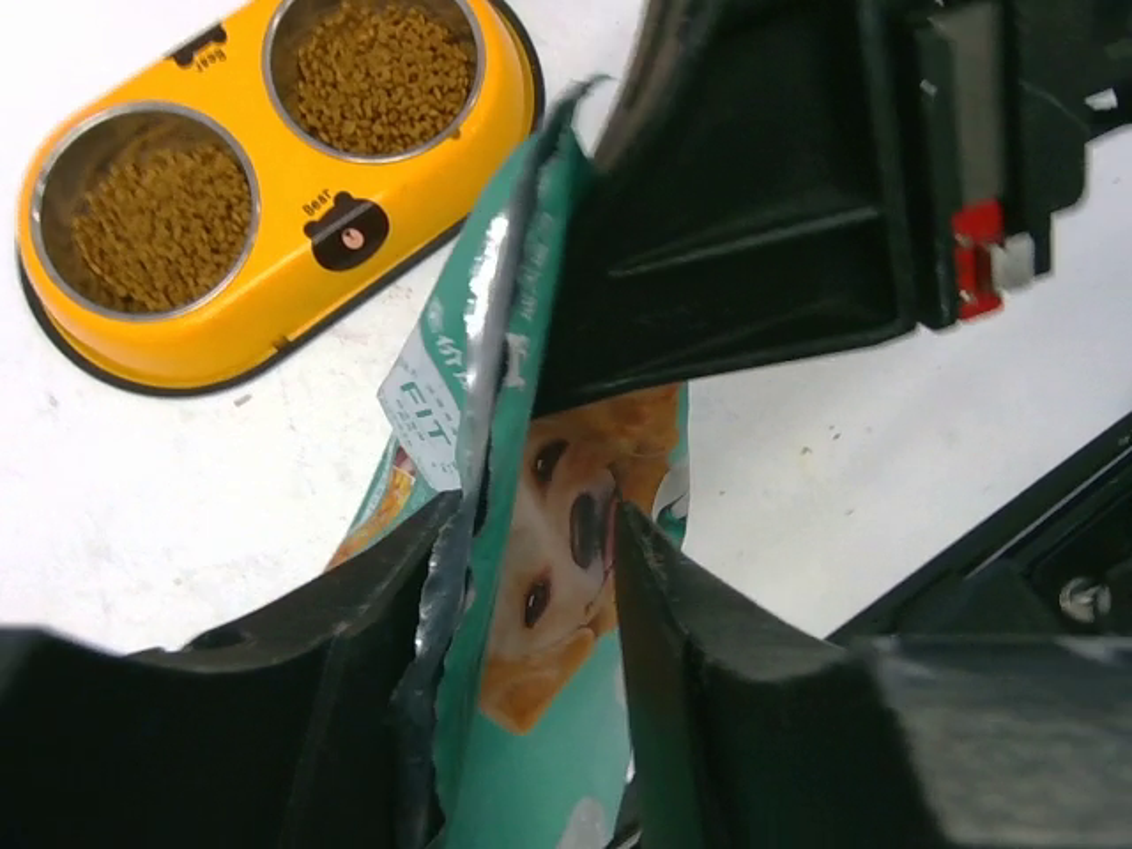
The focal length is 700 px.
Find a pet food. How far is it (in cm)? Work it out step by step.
Location: (386, 71)
Opposite edges: (297, 69), (469, 91)
Span in the image = sqrt((469 - 297)^2 + (91 - 69)^2) = 173 px
Physical span: about 11.4 cm
Distance = focal length * physical span / span in the image = 700 * 11.4 / 173 = 46.1 cm
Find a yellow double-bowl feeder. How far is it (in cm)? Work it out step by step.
Location: (336, 221)
Opposite edges: (192, 39), (362, 300)
Span in the image = sqrt((362 - 192)^2 + (300 - 39)^2) = 311 px
Physical span: about 19.0 cm
Distance = focal length * physical span / span in the image = 700 * 19.0 / 311 = 42.8 cm
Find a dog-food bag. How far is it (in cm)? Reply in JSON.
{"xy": [508, 697], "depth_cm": 19.0}
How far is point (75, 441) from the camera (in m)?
0.452
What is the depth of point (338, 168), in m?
0.427
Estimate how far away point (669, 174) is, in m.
0.123
